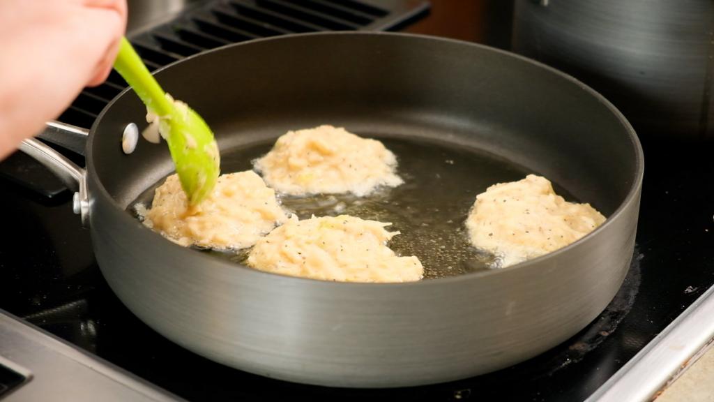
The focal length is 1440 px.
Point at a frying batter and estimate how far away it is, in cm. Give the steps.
Location: (333, 251)
Edge pixels: (255, 246), (420, 262)
Size in the image = sqrt((420 - 255)^2 + (262 - 246)^2) = 166 px
Physical size: about 8.8 cm
Depth = focal length * physical size / size in the image = 1440 * 8.8 / 166 = 76.3 cm
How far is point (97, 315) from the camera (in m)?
0.730
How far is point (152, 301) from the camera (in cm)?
68.3
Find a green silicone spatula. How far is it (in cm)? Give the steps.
Location: (174, 128)
Edge pixels: (121, 39), (213, 188)
Size in the image = sqrt((213 - 121)^2 + (188 - 39)^2) = 175 px
Physical size: about 9.2 cm
Depth = focal length * physical size / size in the image = 1440 * 9.2 / 175 = 75.7 cm
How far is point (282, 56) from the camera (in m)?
0.890
